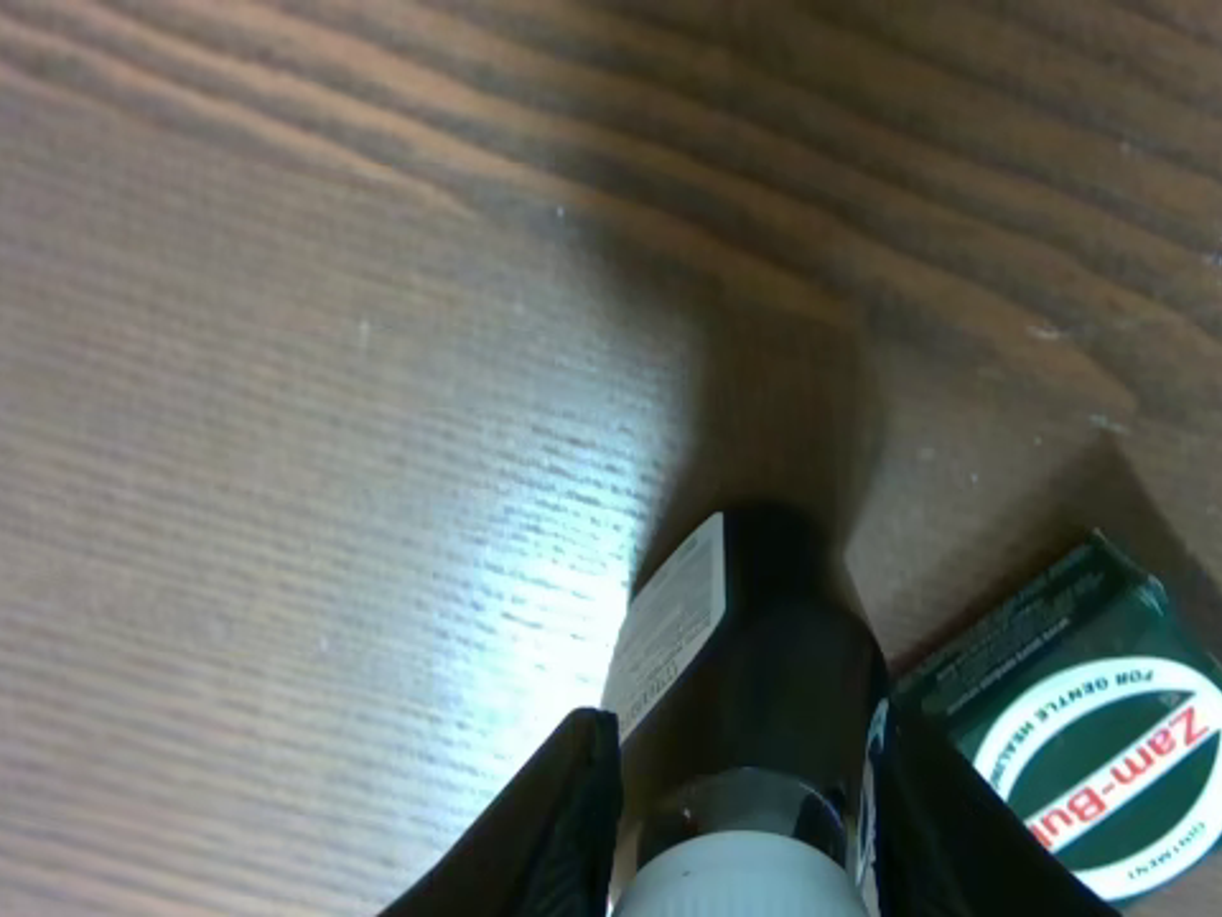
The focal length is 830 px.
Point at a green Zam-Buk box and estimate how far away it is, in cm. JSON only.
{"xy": [1093, 711], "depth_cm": 15.6}
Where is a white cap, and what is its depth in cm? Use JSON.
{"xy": [737, 874], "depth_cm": 7.0}
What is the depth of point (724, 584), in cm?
13.0
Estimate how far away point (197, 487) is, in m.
0.168
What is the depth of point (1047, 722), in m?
0.157
